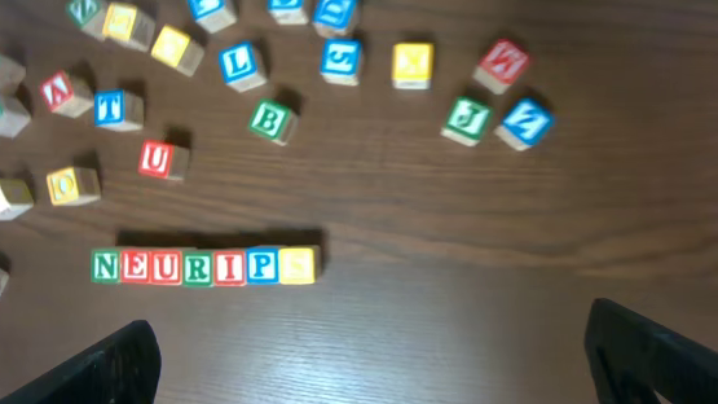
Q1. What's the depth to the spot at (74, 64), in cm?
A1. 42.9

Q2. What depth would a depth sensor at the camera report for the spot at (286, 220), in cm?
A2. 39.5

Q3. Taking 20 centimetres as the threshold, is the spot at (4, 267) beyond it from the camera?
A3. yep

